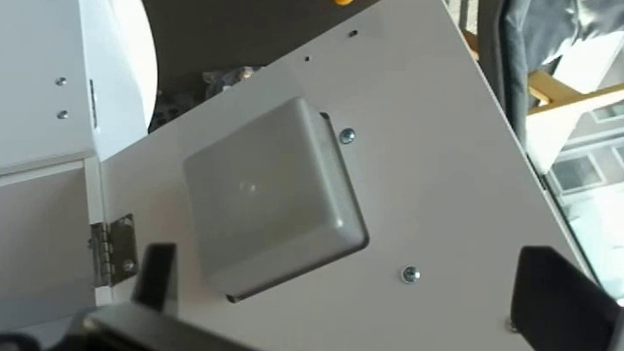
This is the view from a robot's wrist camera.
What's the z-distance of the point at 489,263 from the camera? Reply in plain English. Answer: About 0.299 m from the camera.
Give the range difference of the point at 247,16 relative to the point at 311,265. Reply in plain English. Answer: The point at 247,16 is farther by 1.598 m.
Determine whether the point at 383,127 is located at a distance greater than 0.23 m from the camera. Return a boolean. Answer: True
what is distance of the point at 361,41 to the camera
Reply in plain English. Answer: Approximately 0.380 m.
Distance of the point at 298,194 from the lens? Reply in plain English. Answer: 0.324 m or so.
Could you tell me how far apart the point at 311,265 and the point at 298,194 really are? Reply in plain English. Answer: 0.037 m or so.
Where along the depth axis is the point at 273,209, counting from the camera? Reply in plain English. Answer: The camera is 0.327 m from the point at 273,209.
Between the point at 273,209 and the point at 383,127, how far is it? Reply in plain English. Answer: Around 0.076 m.
